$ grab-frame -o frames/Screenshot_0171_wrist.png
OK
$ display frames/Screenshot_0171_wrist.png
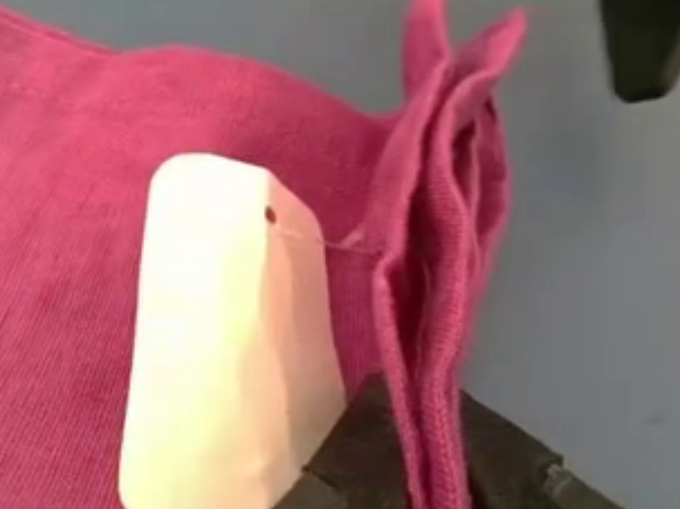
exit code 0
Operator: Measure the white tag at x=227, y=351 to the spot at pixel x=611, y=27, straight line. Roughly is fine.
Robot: 4 in.
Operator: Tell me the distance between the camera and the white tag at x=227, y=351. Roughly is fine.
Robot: 5 in.
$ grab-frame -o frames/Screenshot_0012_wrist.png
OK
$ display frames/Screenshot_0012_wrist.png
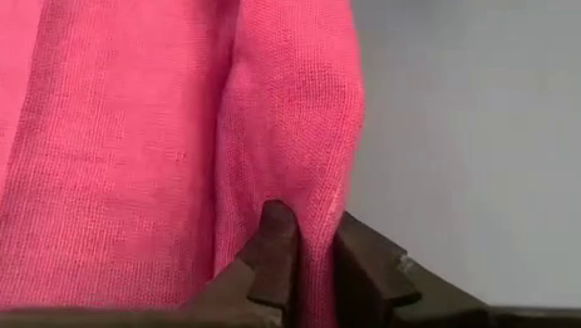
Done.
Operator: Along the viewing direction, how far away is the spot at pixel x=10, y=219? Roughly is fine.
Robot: 4 in.
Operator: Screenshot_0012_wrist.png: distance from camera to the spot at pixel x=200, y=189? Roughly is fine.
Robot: 4 in.
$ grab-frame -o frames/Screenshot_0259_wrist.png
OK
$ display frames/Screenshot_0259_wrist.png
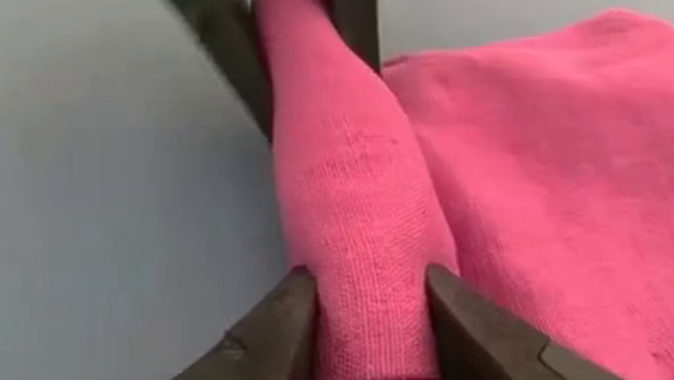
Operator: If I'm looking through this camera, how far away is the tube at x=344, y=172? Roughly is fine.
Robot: 4 in.
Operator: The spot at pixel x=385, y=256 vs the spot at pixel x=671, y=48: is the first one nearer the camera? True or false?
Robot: True.
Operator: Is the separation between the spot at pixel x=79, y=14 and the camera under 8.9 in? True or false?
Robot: True.
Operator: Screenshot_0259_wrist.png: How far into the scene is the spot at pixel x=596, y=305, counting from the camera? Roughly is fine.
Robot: 5 in.
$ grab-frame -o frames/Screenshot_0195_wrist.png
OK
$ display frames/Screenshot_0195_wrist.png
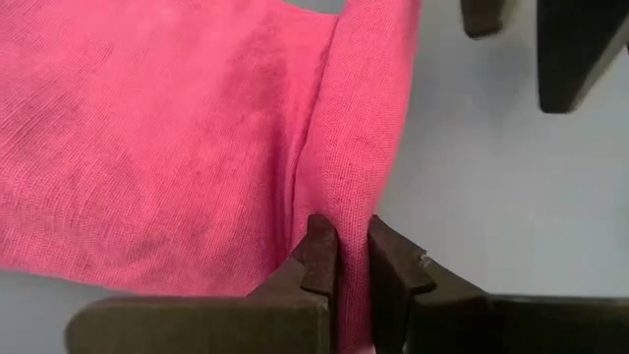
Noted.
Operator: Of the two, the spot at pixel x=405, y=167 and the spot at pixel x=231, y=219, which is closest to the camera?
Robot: The spot at pixel x=231, y=219.
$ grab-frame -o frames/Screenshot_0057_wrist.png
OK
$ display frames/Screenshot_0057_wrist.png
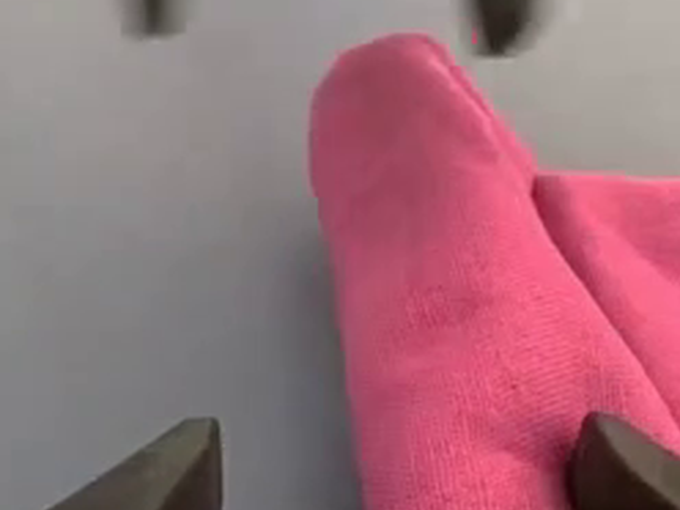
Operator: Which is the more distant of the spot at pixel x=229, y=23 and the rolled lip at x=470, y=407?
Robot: The spot at pixel x=229, y=23.
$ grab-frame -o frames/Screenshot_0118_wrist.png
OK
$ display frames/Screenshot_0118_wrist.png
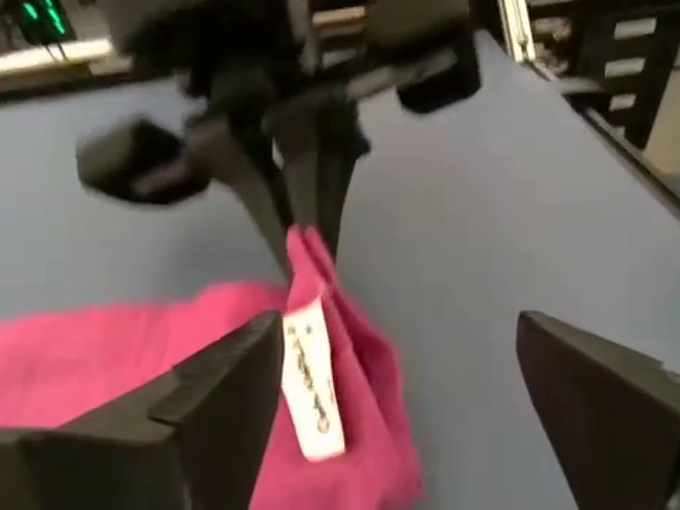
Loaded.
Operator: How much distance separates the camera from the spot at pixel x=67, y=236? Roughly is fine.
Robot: 12 in.
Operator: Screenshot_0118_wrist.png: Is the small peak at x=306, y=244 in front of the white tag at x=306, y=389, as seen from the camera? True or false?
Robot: False.
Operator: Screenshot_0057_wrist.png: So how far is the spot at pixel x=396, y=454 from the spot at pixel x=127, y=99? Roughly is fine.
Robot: 5 in.
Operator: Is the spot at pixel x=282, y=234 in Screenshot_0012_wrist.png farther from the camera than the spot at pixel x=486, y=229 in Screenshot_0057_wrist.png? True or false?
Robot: False.
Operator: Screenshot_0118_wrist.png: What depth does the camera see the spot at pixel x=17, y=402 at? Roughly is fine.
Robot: 8 in.
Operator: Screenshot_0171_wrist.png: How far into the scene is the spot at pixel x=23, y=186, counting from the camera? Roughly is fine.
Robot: 5 in.
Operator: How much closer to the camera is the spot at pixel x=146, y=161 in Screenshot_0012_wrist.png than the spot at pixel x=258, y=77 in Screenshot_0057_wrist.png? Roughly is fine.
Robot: 4 in.
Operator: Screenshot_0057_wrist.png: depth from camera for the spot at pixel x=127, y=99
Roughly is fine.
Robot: 8 in.
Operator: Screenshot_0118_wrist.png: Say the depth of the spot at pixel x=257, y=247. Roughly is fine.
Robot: 11 in.
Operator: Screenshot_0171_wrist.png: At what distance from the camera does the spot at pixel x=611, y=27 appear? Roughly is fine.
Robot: 6 in.
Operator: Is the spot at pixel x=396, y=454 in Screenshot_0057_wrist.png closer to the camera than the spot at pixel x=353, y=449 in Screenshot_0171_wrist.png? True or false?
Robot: False.
